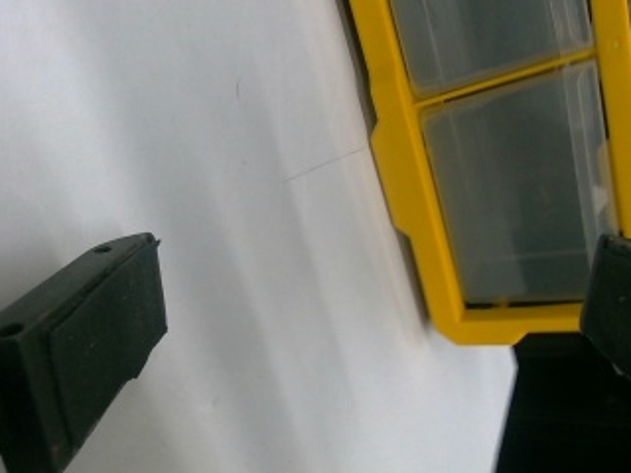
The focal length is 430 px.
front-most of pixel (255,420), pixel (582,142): Pixel (255,420).
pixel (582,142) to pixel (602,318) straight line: 5.0 in.
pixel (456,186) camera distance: 8.8 in.
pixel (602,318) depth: 3.3 in.
